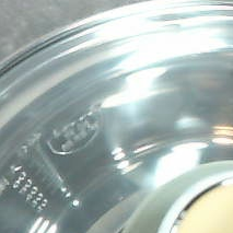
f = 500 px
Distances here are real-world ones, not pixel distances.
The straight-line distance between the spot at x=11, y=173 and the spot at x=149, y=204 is 8cm.
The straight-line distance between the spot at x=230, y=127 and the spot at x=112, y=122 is 6cm.
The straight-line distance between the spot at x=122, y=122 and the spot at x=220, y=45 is 6cm.
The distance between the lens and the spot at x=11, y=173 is 21cm.
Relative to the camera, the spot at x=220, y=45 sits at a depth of 22cm.
